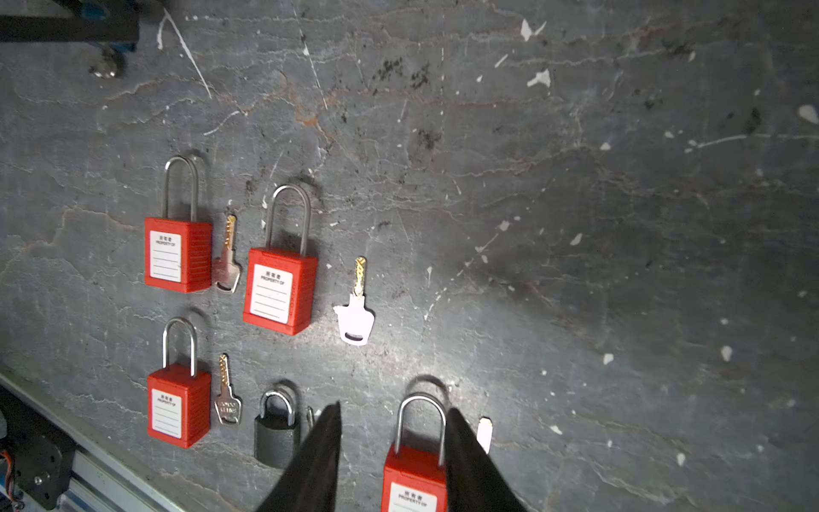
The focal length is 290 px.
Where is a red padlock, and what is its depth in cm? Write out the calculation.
Location: (280, 271)
Endpoints: (249, 254), (317, 263)
Apparent size = sqrt((317 - 249)^2 + (263 - 254)^2) = 69 px
True size: about 4.2 cm
Distance from the camera = focal length * true size / apparent size = 290 * 4.2 / 69 = 17.7 cm
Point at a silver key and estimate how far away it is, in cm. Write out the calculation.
Location: (226, 272)
Endpoints: (226, 224), (226, 292)
Apparent size = 292 - 224 = 68 px
True size: about 4.7 cm
Distance from the camera = focal length * true size / apparent size = 290 * 4.7 / 68 = 20.0 cm
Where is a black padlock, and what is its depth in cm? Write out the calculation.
Location: (277, 427)
Endpoints: (254, 426), (300, 427)
Apparent size = sqrt((300 - 254)^2 + (427 - 426)^2) = 46 px
True size: about 3.2 cm
Distance from the camera = focal length * true size / apparent size = 290 * 3.2 / 46 = 20.2 cm
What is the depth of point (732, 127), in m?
0.133
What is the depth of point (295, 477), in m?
0.065
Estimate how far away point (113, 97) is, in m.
0.221
